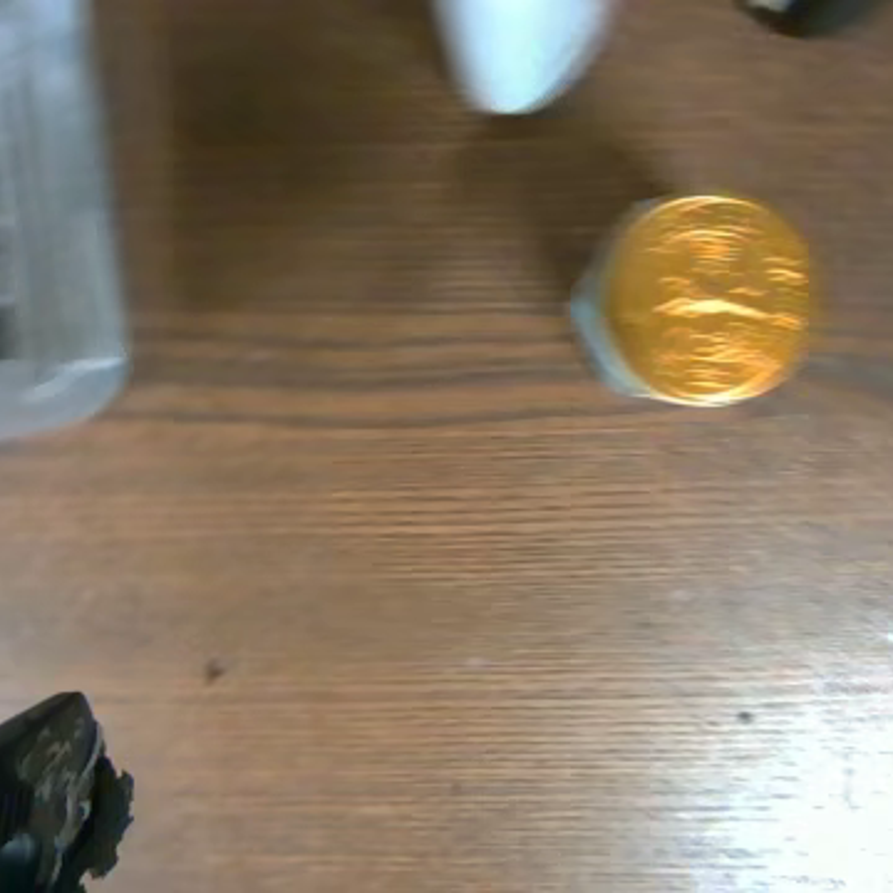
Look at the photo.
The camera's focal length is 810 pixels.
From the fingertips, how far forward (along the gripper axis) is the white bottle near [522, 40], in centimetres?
9.3
